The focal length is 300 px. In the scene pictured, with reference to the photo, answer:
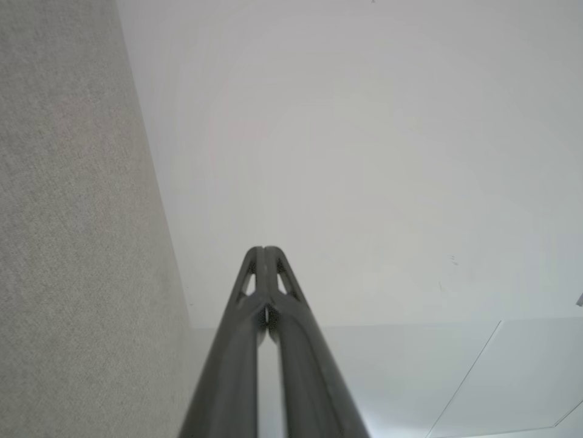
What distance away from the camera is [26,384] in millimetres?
162

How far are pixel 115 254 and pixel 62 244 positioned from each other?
7.1 cm

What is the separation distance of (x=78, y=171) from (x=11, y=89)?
0.072 metres

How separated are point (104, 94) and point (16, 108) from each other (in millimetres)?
110

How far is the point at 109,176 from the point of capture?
25.7 centimetres

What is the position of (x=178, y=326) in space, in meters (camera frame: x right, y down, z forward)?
(-0.176, 0.169, 0.458)

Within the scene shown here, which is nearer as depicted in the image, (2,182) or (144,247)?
(2,182)

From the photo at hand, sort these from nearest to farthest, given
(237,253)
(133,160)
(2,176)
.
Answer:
(2,176)
(133,160)
(237,253)

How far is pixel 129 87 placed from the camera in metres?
0.307

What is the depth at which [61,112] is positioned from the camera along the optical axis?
195 mm

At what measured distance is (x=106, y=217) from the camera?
9.87 inches

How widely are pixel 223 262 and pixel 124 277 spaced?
0.427 metres

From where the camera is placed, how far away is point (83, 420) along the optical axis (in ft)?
0.701

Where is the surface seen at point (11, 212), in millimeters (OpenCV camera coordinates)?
(-159, -4, 153)

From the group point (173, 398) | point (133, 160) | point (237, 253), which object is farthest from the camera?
point (237, 253)

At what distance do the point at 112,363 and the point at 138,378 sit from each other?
0.221 feet

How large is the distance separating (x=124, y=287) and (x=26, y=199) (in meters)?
0.139

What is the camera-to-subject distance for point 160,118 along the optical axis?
513 millimetres

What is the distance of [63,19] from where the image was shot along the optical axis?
7.77 inches

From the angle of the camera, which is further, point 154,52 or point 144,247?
point 154,52

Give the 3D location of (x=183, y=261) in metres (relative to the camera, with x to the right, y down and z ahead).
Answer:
(-0.260, 0.101, 0.705)

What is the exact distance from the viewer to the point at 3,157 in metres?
0.149

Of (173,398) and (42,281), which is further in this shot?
(173,398)
